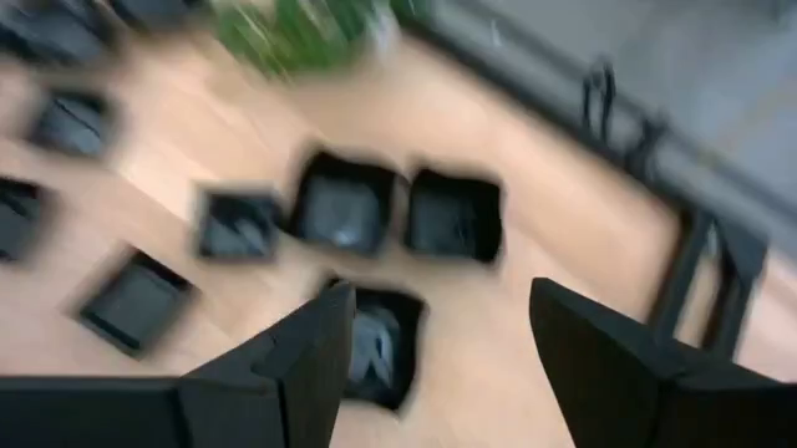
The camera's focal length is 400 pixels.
- For a straight-on approach to the black mini shaped plate at [137, 304], what lateral and vertical repositioning does the gripper need first in mm?
- Left by 208mm / down by 104mm
- How far must the jaws travel forward to reach the level of the black mini shaped plate at [137, 304] in mm?
- 164mm
